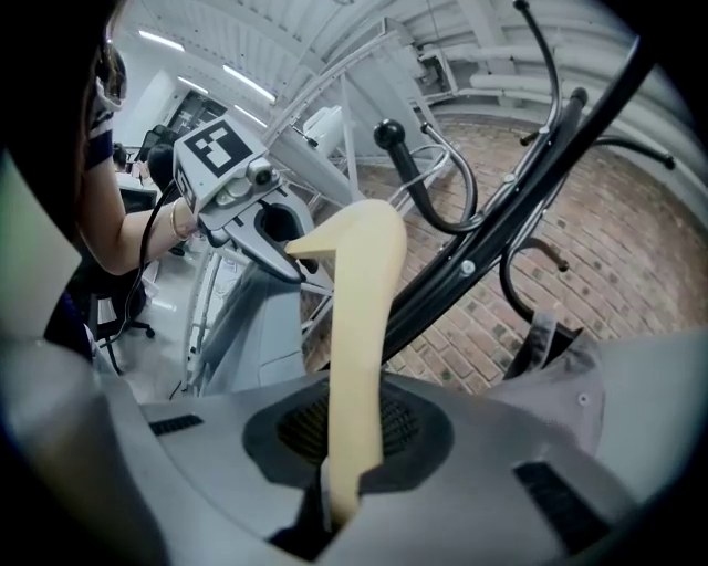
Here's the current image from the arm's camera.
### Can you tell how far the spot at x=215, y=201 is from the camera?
The depth is 13.3 cm.

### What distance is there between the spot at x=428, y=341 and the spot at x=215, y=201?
My estimate is 69.2 cm.

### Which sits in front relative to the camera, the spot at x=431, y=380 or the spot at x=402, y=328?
Closer: the spot at x=402, y=328

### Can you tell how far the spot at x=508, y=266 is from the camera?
Close to 11.6 cm.

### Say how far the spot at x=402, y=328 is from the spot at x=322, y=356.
The distance is about 86.0 cm.

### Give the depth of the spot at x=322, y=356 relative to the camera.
The depth is 90.4 cm.

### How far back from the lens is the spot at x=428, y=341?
58.9 cm from the camera.

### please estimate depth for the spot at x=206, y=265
About 44.2 cm from the camera.

